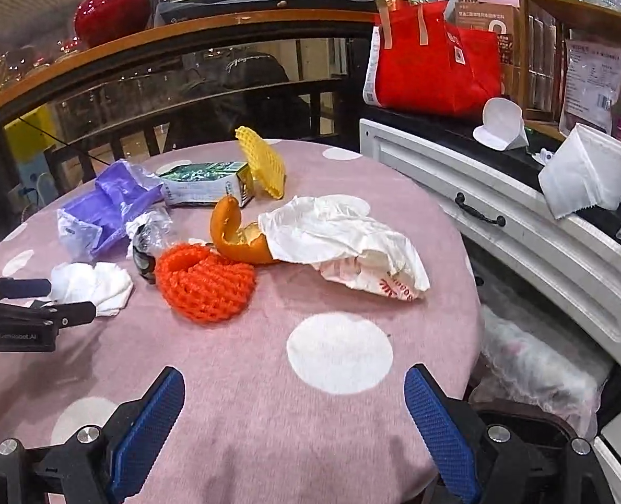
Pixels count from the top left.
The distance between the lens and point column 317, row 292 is 24.9 cm.
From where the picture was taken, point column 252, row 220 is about 35.3 cm away.
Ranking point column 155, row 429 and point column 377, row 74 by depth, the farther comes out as point column 377, row 74.
